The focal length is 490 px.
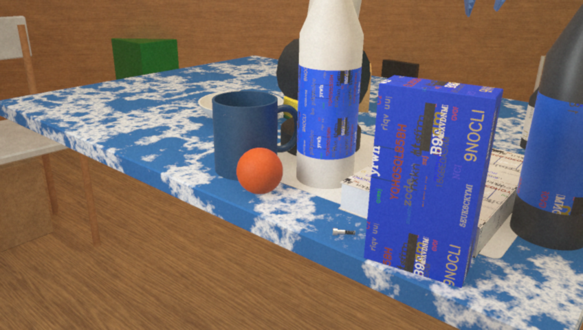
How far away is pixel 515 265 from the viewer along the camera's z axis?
0.465 m

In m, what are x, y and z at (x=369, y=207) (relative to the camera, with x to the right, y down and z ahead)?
(0.072, 0.040, 0.449)

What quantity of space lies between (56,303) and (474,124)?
5.292 ft

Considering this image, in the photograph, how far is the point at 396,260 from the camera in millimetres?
453

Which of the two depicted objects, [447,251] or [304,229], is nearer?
[447,251]

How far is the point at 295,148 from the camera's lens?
70.8 cm

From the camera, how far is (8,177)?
1.827 metres

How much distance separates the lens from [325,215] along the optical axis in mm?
550

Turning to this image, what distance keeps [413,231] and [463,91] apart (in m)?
0.131

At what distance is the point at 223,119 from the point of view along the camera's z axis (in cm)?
60.7

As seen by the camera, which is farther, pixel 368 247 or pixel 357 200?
pixel 357 200

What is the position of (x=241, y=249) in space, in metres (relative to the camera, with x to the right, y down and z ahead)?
(-0.199, 0.336, 1.933)

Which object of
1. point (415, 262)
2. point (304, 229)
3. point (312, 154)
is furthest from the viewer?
point (312, 154)

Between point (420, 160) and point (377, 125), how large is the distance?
4.7 centimetres

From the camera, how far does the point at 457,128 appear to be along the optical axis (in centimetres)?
38.5

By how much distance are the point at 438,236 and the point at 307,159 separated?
224 mm

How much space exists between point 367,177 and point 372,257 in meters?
0.126

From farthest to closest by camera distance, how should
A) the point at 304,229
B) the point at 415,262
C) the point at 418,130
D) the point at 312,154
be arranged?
the point at 312,154
the point at 304,229
the point at 415,262
the point at 418,130

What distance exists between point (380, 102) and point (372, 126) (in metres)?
0.452

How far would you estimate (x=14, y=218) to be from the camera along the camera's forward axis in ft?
6.180

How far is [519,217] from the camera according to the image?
510 mm

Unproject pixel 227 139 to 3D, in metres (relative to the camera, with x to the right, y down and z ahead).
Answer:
(-0.081, -0.032, 0.614)
